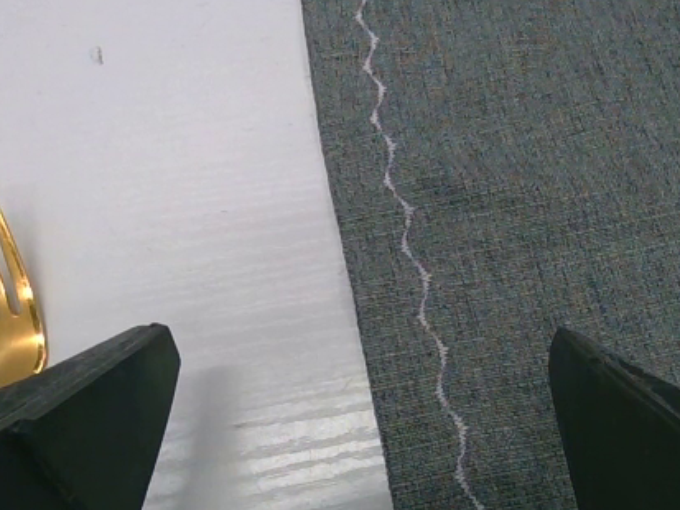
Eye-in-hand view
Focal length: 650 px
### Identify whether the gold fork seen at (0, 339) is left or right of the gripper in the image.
For the gold fork seen at (0, 339), it's left.

